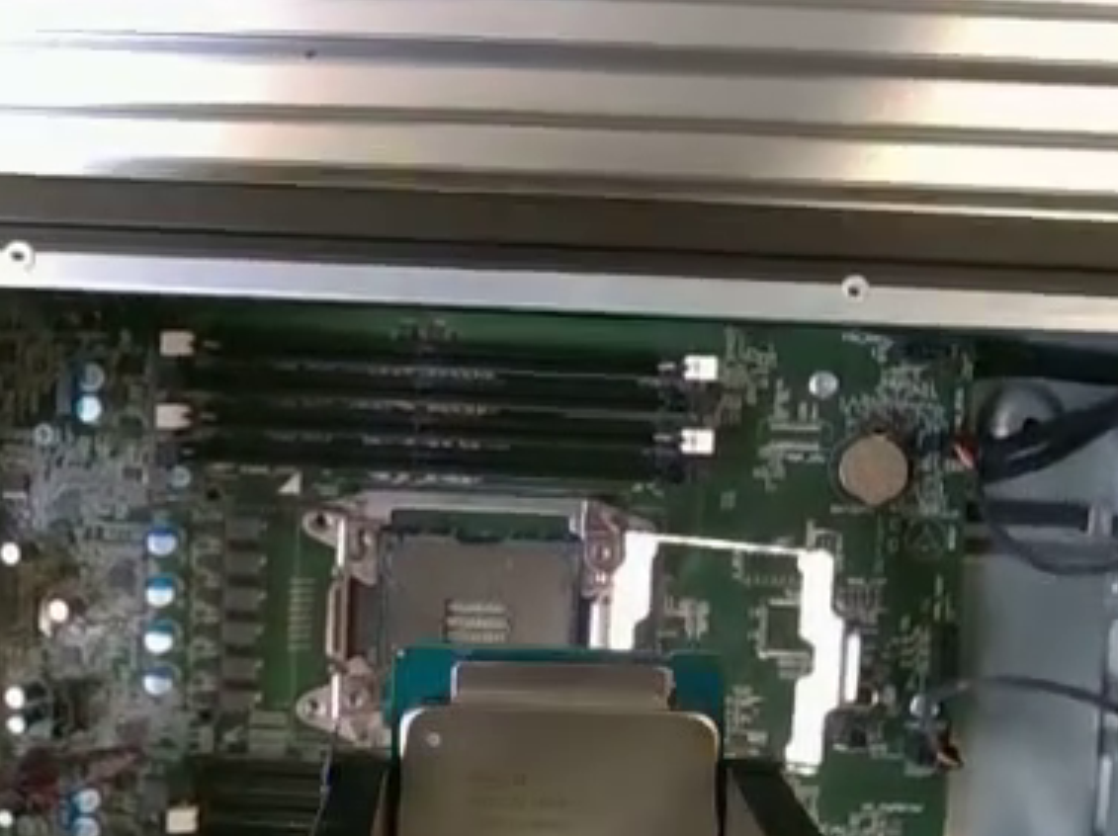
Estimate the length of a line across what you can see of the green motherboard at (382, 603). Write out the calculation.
Actual span ≈ 28.3 cm
Edges: (0, 595), (955, 616)
Apparent span = sqrt((955 - 0)^2 + (616 - 595)^2) = 955 px
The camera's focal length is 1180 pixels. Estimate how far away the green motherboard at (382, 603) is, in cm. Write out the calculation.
Depth = focal length * actual span / apparent span = 1180 * 28.3 / 955 = 35.0 cm
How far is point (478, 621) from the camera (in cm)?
34.5
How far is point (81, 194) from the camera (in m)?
0.191
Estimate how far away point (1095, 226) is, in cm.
19.2
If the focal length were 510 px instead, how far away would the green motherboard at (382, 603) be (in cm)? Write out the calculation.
Depth = focal length * actual span / apparent span = 510 * 28.3 / 955 = 15.1 cm
